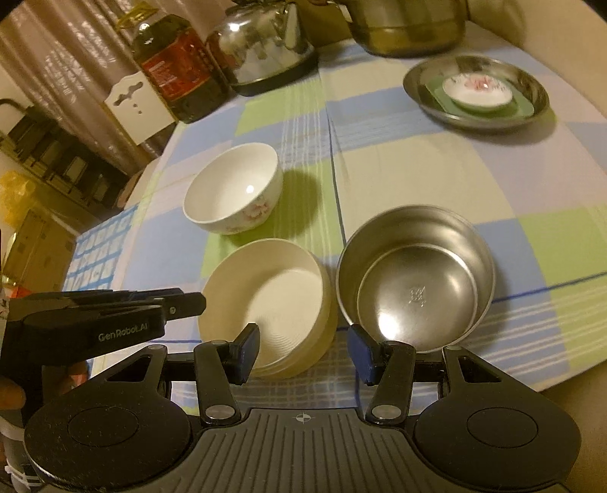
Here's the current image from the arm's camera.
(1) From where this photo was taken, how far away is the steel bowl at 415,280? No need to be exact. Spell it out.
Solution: twenty-two centimetres
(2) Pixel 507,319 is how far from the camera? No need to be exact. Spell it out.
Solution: eighteen centimetres
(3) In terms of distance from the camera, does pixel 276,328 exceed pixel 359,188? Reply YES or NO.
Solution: NO
